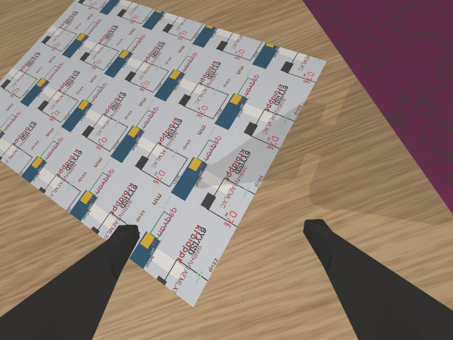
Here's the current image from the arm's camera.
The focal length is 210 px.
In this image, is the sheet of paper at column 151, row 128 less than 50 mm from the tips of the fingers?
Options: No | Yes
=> No
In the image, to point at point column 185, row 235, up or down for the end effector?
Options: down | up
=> down
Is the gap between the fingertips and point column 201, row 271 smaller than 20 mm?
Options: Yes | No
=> No
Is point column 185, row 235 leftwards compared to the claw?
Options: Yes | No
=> Yes
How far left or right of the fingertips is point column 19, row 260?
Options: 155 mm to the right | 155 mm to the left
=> 155 mm to the left
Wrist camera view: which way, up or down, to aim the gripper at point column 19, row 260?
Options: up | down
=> down
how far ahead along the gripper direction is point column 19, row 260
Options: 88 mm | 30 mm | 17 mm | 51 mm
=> 30 mm
